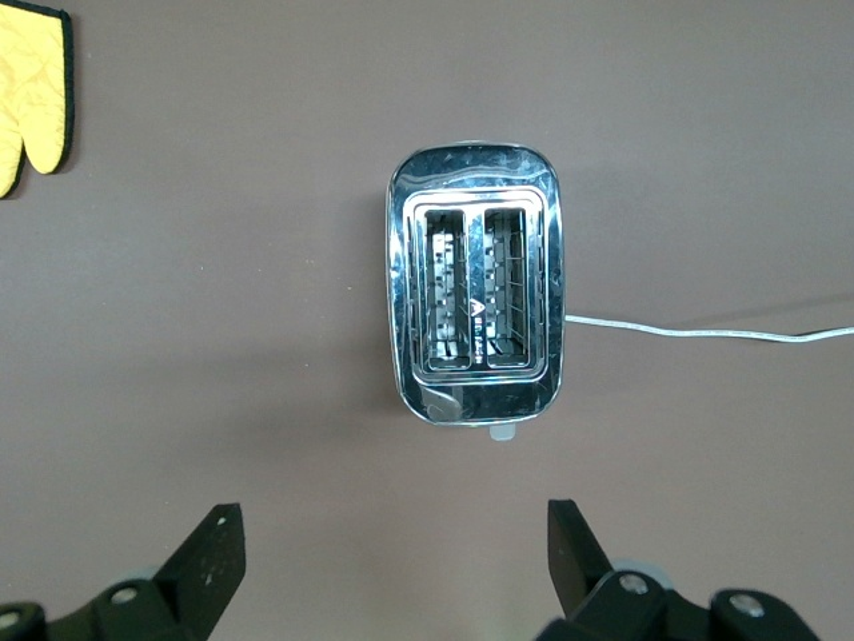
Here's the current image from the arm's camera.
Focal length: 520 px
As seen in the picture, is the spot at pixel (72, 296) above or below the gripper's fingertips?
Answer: In the picture, the spot at pixel (72, 296) is above the gripper's fingertips.
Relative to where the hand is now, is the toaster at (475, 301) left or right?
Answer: That's right.
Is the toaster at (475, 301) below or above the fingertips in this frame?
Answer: The toaster at (475, 301) appears above the fingertips in the frame.
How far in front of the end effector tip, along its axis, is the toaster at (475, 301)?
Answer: About 295 millimetres.
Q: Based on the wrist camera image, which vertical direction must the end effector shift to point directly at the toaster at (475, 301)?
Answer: Direction: up.
